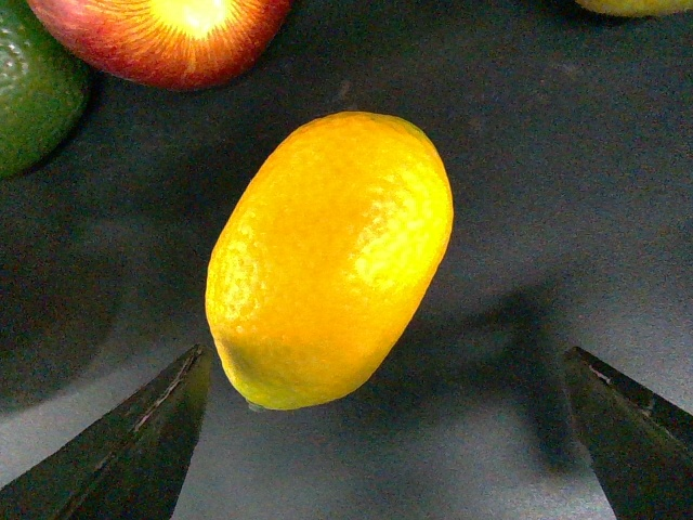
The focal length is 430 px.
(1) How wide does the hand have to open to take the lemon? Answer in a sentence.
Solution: The physical width of the lemon comes out to 50 millimeters.
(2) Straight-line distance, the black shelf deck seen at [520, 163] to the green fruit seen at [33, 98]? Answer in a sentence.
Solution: The actual distance between the black shelf deck and the green fruit is close to 148 millimeters.
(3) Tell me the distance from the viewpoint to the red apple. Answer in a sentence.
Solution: Relative to the camera, the red apple sits at a depth of 107 millimeters.
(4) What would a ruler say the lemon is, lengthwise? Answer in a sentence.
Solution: Judging from the image, the lemon is about 78 millimeters long.
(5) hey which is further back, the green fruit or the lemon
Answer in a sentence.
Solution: Of the green fruit and the lemon, the more remote from the camera is the green fruit.
